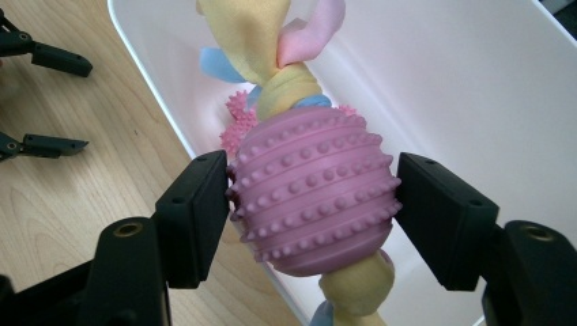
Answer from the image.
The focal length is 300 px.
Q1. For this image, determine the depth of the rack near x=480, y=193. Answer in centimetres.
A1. Not in view.

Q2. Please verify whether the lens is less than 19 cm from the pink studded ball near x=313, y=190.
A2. Yes.

